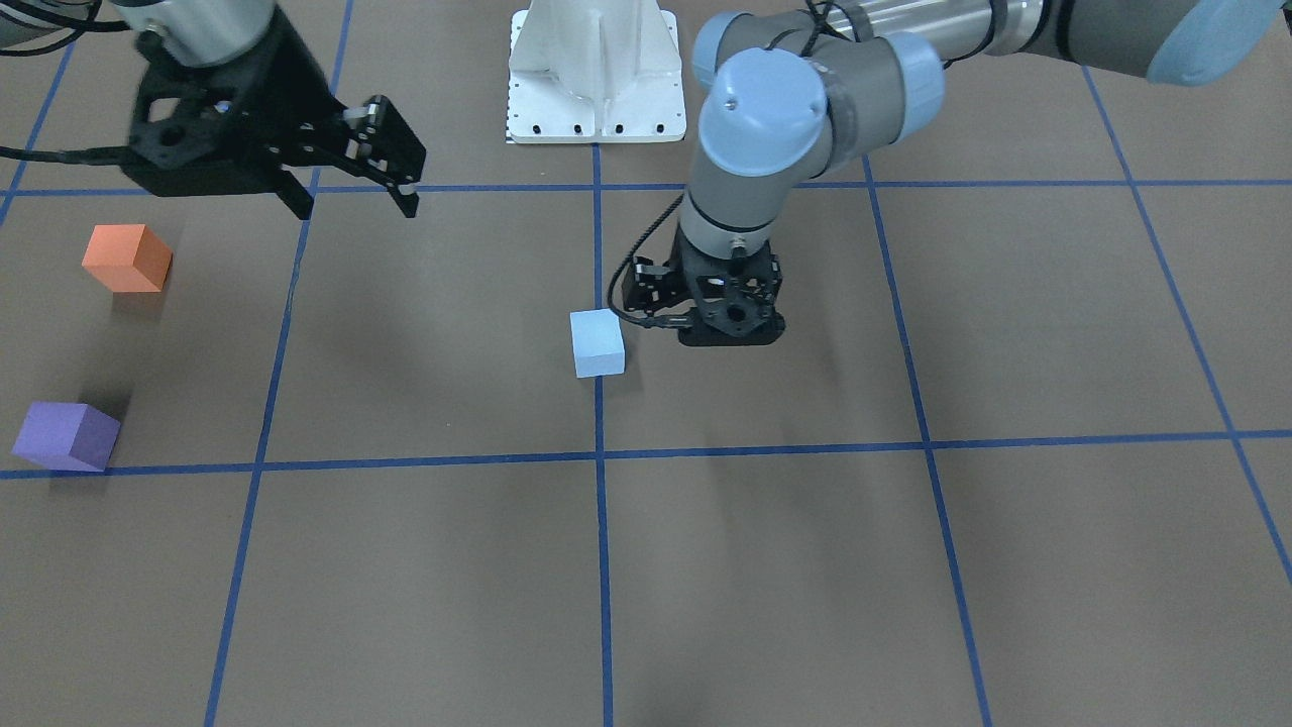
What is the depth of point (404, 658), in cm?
73.3
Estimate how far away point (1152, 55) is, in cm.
64.8
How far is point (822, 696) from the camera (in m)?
0.738
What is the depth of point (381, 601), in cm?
75.5
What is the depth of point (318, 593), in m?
0.756
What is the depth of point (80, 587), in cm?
74.7
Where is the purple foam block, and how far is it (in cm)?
(52, 435), 75.0 cm
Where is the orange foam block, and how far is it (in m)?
(128, 257), 0.844 m
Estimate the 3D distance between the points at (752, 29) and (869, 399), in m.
0.481
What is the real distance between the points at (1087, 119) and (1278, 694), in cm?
82.2
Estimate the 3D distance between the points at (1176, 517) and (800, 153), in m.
0.735
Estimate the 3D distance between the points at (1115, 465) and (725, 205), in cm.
67.5
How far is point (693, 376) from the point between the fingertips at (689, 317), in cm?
16.0
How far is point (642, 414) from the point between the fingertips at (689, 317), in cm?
17.0
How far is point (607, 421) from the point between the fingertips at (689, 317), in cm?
19.0
